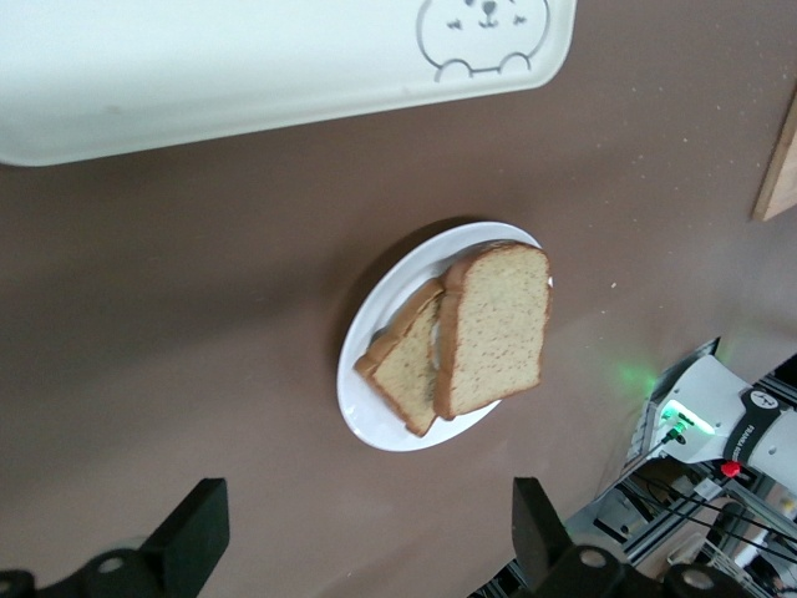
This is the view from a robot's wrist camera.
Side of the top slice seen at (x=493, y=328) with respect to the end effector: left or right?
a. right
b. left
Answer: a
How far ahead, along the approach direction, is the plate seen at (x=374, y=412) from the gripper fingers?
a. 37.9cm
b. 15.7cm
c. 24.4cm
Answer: c
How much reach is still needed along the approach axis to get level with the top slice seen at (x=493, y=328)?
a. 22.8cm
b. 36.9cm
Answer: a
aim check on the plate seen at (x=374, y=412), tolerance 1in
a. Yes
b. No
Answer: b
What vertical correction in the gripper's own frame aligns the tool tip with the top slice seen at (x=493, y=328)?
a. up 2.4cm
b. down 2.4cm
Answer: a
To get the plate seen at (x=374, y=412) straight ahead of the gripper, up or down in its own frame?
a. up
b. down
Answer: b
